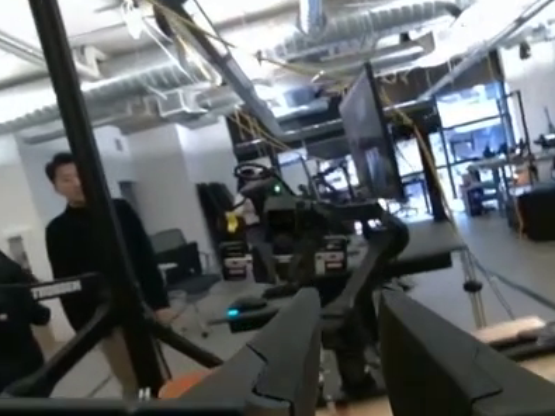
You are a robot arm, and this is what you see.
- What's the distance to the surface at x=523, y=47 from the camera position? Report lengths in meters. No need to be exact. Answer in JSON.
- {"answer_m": 5.3}
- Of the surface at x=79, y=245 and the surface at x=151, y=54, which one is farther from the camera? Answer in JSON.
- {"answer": "surface at x=151, y=54"}
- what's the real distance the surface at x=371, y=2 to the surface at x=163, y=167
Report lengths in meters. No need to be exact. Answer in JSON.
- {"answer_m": 3.0}
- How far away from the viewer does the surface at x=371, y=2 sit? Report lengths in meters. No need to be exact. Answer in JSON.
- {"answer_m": 4.5}
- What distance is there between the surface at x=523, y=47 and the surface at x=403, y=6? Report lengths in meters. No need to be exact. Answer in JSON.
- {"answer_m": 1.8}
